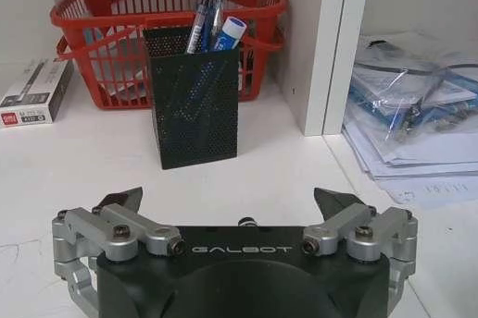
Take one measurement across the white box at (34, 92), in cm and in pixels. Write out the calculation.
Physical size: about 6.4 cm
Edges: (12, 84), (61, 102)
Size in pixels = sqrt((61 - 12)^2 + (102 - 84)^2) = 52 px
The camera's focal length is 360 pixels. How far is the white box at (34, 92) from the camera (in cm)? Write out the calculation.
Depth = focal length * physical size / size in pixels = 360 * 6.4 / 52 = 44.3 cm
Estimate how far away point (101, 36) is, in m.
0.361
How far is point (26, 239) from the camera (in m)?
0.266
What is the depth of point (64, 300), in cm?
22.5
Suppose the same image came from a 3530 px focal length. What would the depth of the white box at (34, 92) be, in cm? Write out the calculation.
Depth = focal length * physical size / size in pixels = 3530 * 6.4 / 52 = 434.5 cm
